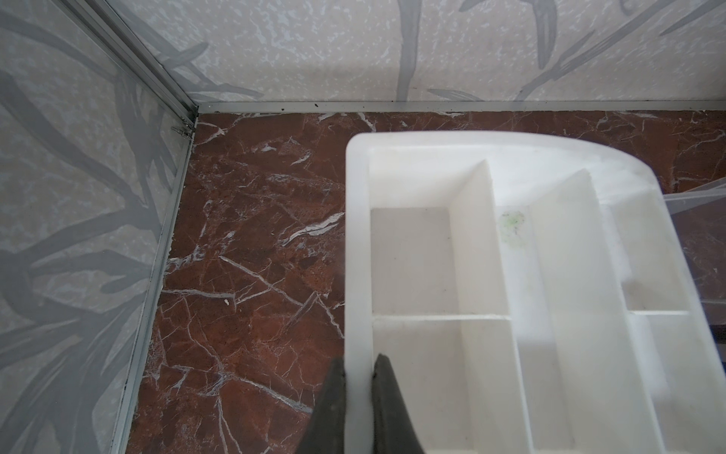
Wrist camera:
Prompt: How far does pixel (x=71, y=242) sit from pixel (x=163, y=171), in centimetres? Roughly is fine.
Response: About 17cm.

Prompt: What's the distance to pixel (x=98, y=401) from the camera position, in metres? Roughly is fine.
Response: About 0.34m.

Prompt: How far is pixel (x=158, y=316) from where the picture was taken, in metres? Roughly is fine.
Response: About 0.35m.

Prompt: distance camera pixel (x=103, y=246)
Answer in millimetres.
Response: About 344mm.

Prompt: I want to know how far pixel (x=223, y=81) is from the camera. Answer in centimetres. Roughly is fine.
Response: About 42cm.

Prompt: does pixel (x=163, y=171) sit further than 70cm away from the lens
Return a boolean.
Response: False

